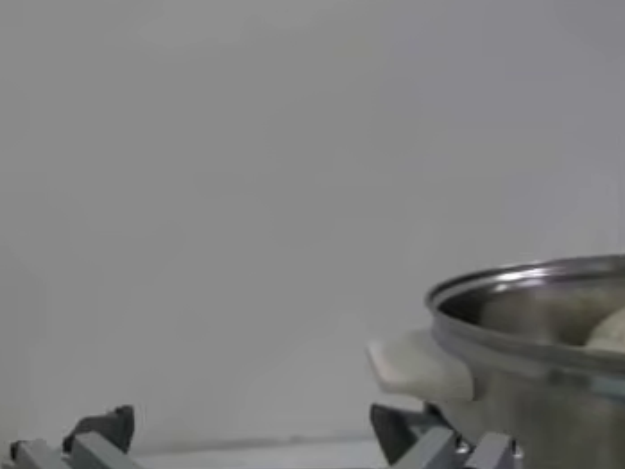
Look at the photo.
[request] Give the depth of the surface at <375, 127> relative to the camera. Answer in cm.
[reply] 65.3
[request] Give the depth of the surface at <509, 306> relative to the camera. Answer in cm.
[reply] 44.4
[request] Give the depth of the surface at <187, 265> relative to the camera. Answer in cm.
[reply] 64.4
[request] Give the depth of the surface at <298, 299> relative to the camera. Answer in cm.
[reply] 66.1
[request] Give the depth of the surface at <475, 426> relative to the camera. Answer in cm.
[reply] 29.3
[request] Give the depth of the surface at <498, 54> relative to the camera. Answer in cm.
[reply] 66.1
